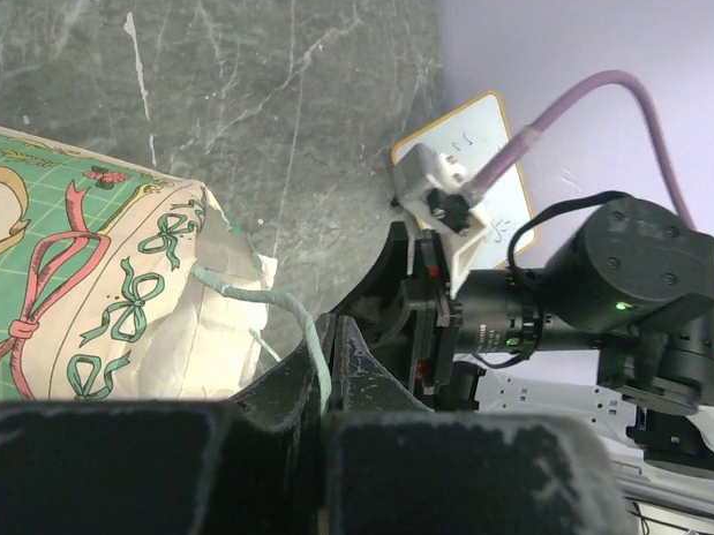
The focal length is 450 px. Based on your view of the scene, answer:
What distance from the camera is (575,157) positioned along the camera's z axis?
78.4cm

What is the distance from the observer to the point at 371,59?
27.46 inches

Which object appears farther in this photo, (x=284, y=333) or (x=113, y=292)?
(x=284, y=333)

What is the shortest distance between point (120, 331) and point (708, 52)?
2.754ft

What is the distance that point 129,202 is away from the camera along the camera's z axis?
176mm

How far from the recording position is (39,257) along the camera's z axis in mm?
159

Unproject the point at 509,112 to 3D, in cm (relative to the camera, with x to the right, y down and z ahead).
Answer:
(28.7, -29.2, 84.8)

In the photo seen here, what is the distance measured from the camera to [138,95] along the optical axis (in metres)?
0.424

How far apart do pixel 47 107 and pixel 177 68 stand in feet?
0.435

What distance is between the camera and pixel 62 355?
0.154 m

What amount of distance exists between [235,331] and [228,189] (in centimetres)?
21.0

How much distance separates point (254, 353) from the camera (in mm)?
359

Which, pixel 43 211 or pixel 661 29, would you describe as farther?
pixel 661 29

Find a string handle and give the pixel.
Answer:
(291,302)

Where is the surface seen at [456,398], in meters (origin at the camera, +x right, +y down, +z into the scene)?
(0.138, 0.182, 0.626)

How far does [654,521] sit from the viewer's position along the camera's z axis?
770 mm

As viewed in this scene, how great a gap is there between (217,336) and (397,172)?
0.185 metres

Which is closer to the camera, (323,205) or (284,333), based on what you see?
(284,333)
